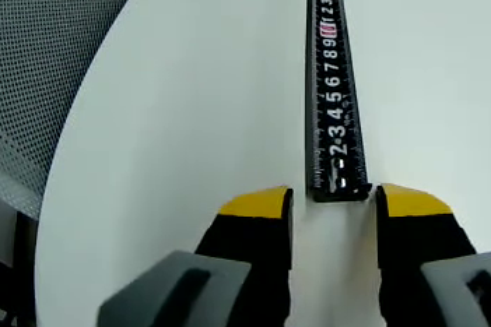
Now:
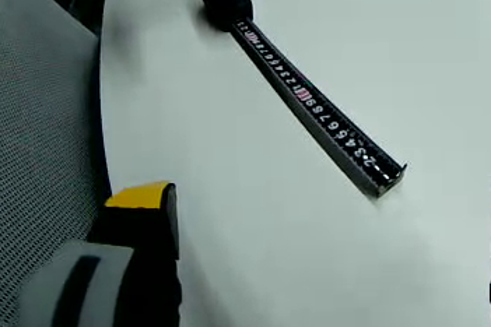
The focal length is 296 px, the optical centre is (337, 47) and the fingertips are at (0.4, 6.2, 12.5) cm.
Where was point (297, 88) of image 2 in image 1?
[326, 21]
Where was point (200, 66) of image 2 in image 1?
out of view
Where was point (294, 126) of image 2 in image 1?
[296, 61]
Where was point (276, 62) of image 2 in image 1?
out of view
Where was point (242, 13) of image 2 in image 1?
out of view
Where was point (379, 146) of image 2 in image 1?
[363, 139]
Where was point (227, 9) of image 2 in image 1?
out of view
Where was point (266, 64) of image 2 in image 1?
out of view
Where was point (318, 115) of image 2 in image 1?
[325, 60]
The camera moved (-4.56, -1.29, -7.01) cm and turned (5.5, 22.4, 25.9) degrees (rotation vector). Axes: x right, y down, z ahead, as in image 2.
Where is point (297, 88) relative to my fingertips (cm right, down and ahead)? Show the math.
Same point in image 1: (326, 21)
Lens distortion: small
Corrected for the turn = (326, 21) rotated by (-5.5, -22.4, -25.9) degrees = (201, 84)
Parallax in x = 201 − 297 = -96 px
Pixels from centre = 201 − 337 = -136 px
Depth = (focal length × move right − pixels from centre × move ahead) / parallax = (296 × (-4.56) − (-136) × (-7.01)) / (-96) = (-1349.76 − 953.36) / (-96) = -2303.12 / (-96) = 24.0 cm
Right of the camera = (x − centre x) × depth / focal length = (297 − 337) × 24.0 / 296 = -3.2 cm
Down from the camera = (y − centre y) × depth / focal length = (88 − 47) × 24.0 / 296 = 3.3 cm
From the fingertips = (right, down, depth) − fingertips = (-3.2, 3.3, 24.0) − (0.4, 6.2, 12.5) = (-3.6, -2.9, 11.5) cm
If I closed now, would that point be between the fingertips? no
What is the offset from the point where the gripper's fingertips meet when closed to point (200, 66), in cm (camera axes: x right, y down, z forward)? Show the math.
Same point in image 1: out of view, so can't triangulate
Depth ≈ 28.1 cm
Right of the camera ≈ -14.1 cm
Down from the camera ≈ 1.9 cm
From the fingertips = (right, down, depth) − fingertips = (-14.1, 1.9, 28.1) − (0.4, 6.2, 12.5) = (-14.5, -4.3, 15.6) cm
If I closed now, would that point be between the fingertips? no
